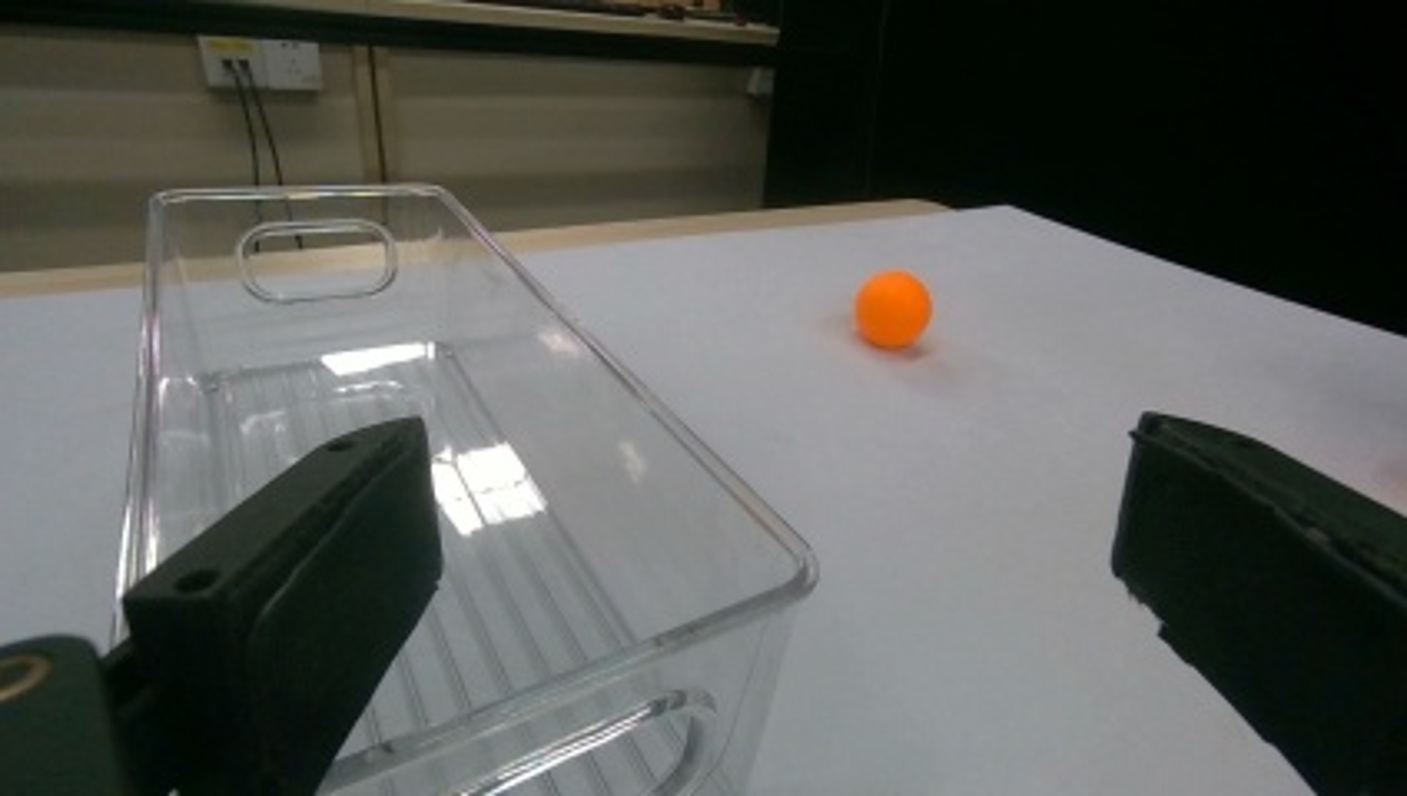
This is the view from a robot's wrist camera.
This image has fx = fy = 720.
What's the grasp width for the orange ball? A rough figure will do. -> 37 millimetres
Depth of the orange ball from the viewer? A rough figure will do. -> 370 millimetres
